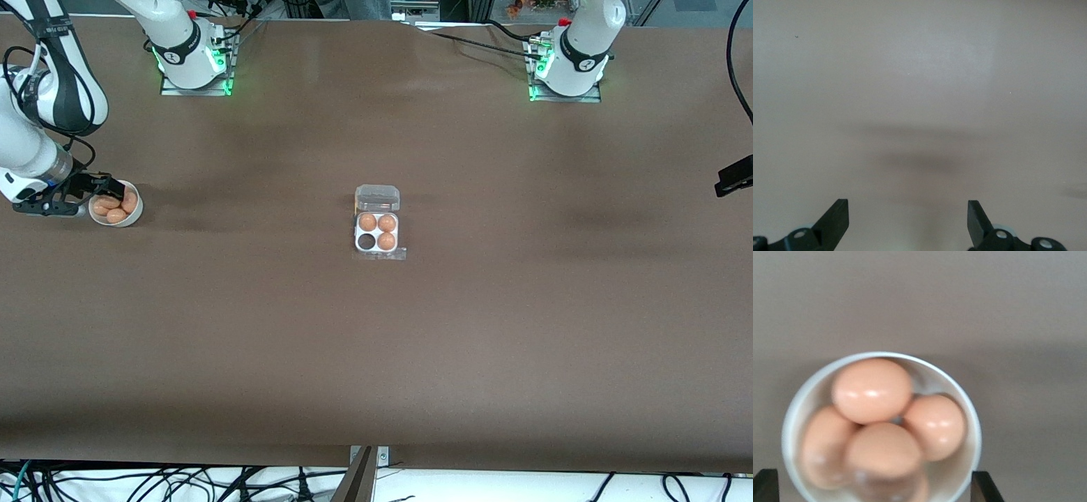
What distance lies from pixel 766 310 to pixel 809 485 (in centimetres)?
11.9

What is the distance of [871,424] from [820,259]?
11.3cm

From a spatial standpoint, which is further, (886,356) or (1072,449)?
(1072,449)

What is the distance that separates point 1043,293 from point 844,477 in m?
0.18

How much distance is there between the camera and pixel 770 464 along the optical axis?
24.5cm

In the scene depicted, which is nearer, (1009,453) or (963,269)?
(963,269)

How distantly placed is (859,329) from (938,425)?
0.276ft

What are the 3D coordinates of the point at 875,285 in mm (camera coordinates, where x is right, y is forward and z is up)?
(-30, 216, 61)

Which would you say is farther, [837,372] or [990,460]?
[990,460]

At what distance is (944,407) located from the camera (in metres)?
0.21

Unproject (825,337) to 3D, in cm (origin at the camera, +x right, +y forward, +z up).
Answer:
(-6.6, 22.3, 2.7)

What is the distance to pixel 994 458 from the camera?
25.9cm

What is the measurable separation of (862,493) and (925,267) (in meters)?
0.15

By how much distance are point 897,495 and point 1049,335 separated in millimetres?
152

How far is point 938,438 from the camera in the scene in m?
0.20

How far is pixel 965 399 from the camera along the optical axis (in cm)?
21.5

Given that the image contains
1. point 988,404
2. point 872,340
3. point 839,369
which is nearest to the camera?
point 839,369

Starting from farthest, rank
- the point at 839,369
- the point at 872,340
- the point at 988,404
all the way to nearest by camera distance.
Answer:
the point at 988,404 > the point at 872,340 > the point at 839,369

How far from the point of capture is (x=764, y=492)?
0.13m

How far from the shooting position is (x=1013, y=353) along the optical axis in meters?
0.24

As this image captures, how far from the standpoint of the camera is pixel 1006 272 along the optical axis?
0.22 meters

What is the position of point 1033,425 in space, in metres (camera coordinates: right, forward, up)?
(0.086, 0.255, -0.036)

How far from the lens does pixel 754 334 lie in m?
0.22
